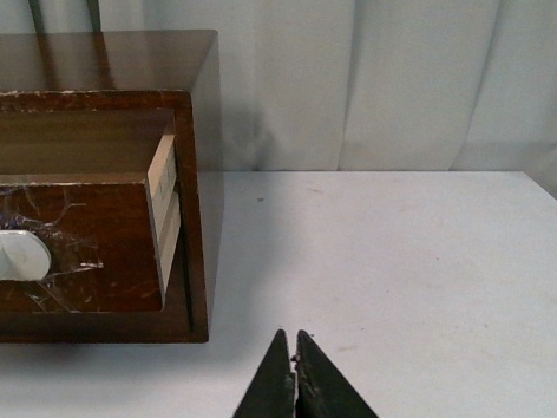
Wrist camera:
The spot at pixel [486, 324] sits 16.6 inches from the camera.
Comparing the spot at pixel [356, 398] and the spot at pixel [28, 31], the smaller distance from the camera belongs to the spot at pixel [356, 398].
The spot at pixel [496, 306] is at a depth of 17.6 inches.
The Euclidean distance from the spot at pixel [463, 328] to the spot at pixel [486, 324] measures 0.9 inches.
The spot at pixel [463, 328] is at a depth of 16.4 inches.
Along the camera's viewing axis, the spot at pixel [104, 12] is 21.6 inches out.
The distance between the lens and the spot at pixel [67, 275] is 9.1 inches.
